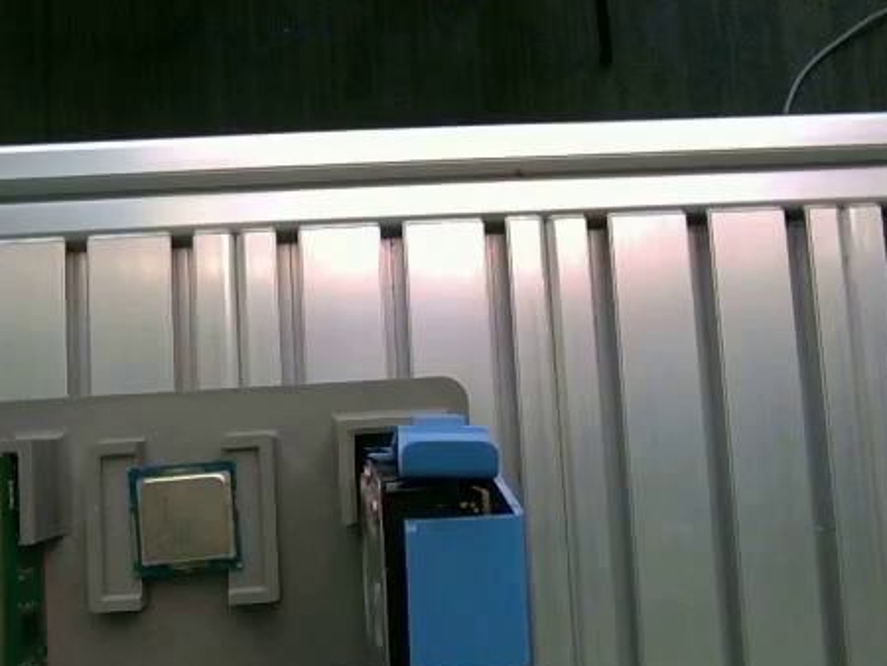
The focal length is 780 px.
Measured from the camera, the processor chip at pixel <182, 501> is 26.3 centimetres away.
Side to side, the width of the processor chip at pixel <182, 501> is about 3.4 centimetres.
